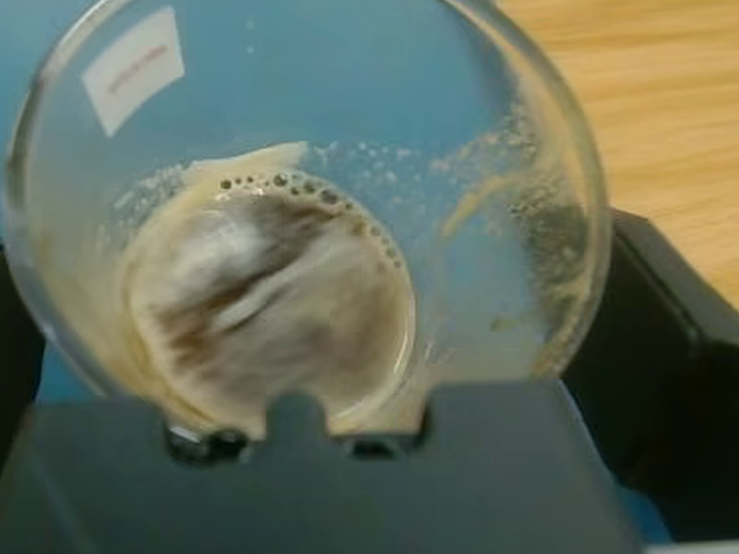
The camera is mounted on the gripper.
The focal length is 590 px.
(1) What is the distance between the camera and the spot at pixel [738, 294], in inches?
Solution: The camera is 7 inches from the spot at pixel [738, 294].
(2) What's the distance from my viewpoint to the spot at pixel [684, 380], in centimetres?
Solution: 8 centimetres from the camera.
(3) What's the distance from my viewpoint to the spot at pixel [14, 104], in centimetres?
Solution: Roughly 15 centimetres from the viewpoint.
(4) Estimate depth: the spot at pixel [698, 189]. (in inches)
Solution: Close to 8 inches.
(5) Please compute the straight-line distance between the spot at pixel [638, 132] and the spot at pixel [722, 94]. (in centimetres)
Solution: I'd say 4 centimetres.
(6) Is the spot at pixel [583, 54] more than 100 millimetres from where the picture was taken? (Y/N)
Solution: Y
